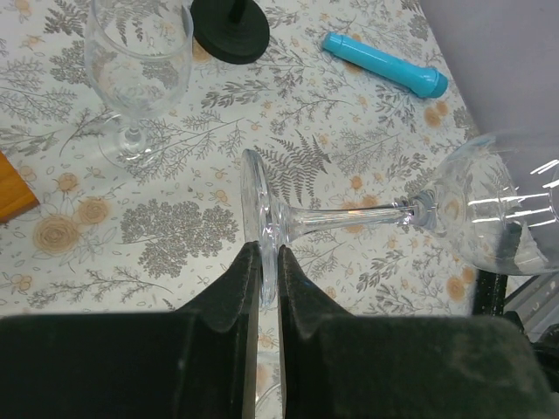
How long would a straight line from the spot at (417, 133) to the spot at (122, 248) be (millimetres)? 503 mm
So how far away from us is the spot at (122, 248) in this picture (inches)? 14.3 in
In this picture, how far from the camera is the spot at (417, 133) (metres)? 0.594 m
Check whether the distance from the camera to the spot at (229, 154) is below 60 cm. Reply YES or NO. YES
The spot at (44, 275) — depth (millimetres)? 329 mm
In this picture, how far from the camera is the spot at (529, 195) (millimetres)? 147 mm
